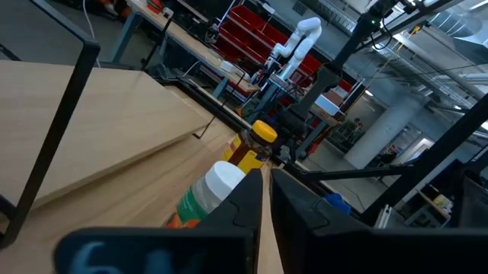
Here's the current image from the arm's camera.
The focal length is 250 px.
If the end effector travels 0.2 metres straight along where it's pointed, does it stop short of the bottle at [248, 152]? -> yes
Is the gripper pointing at the bottle at [248, 152] tightly enough, meaning within 0.05 metres? -> no
